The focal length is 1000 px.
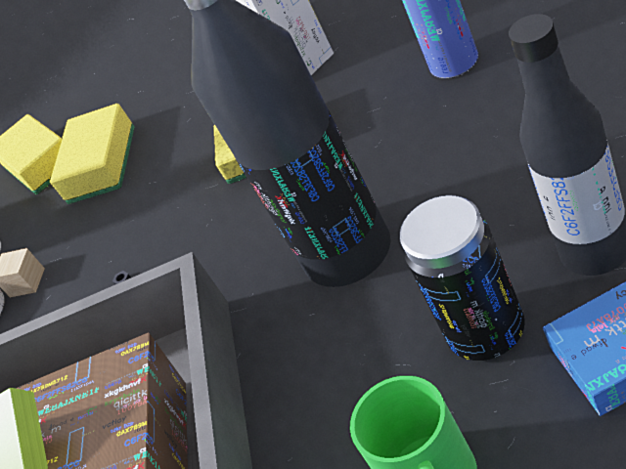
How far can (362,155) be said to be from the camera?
3.343ft

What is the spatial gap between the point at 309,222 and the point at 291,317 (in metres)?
0.10

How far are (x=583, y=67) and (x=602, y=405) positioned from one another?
394 millimetres

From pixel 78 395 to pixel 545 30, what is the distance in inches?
18.65

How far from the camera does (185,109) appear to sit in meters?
1.20

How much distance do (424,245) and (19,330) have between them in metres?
0.42

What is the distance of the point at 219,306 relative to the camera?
91.7 centimetres

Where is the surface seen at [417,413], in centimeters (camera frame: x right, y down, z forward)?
(7.7, 13.3, 73.9)

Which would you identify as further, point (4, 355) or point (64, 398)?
point (4, 355)

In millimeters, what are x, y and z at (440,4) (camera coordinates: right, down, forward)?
(125, -226, 980)

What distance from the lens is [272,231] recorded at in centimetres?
99.5

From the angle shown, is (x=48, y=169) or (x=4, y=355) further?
(x=48, y=169)

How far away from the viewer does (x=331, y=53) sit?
1.16 metres

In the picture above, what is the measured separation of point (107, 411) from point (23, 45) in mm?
855

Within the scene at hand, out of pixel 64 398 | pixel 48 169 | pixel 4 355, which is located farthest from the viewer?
pixel 48 169

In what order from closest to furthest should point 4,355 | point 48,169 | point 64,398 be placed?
point 64,398
point 4,355
point 48,169

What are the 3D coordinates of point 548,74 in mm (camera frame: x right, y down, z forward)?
(161, -109, 682)

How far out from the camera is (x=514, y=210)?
0.89 m

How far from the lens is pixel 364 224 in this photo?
34.47 inches

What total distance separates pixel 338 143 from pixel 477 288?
0.18 meters

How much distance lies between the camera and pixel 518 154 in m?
0.93

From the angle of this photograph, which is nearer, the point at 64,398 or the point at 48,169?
the point at 64,398

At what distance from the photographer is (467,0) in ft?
3.71
